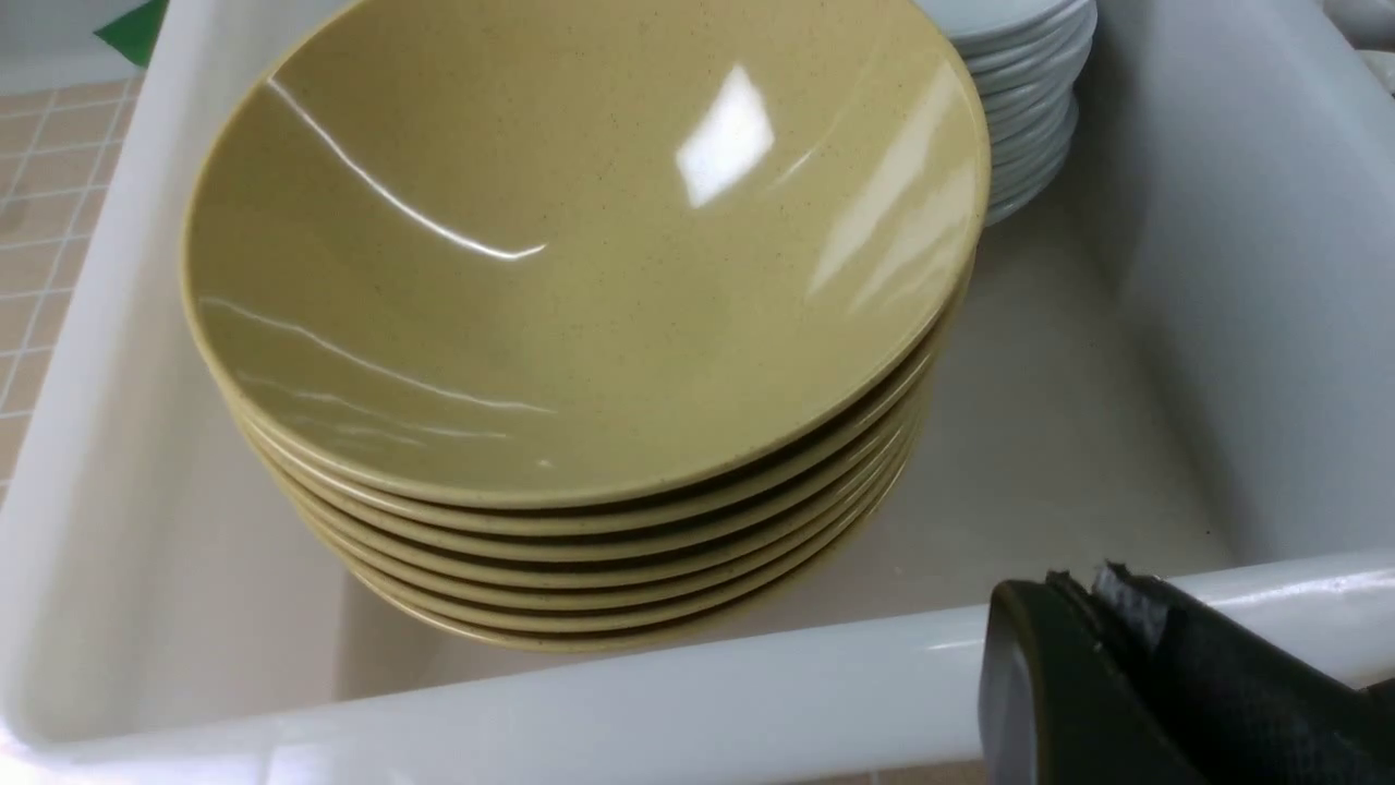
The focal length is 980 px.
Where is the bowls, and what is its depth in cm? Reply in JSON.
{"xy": [589, 284], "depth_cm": 36.0}
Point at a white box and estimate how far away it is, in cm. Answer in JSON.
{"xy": [654, 709], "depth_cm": 21.4}
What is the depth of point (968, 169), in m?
0.269
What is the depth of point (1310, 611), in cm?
21.5
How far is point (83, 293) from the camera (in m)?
0.305
